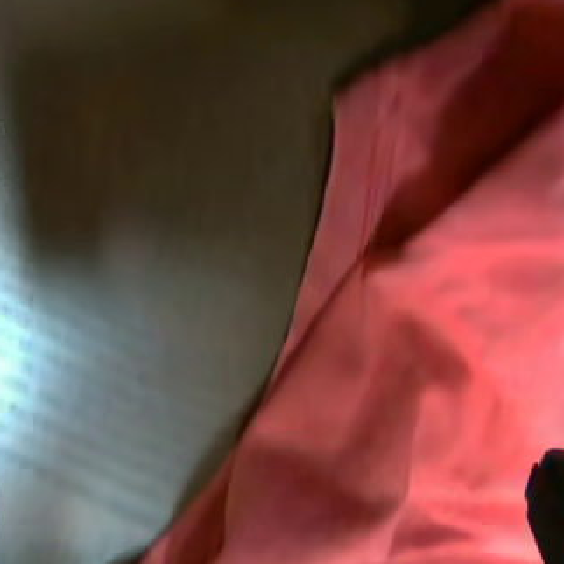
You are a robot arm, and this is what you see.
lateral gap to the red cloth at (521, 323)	8 centimetres to the right
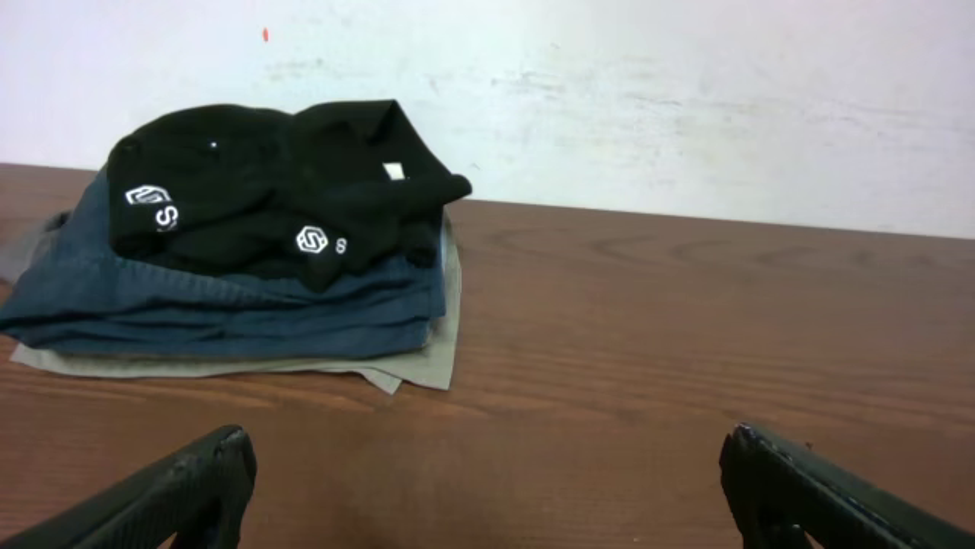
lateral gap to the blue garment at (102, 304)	22 centimetres to the left
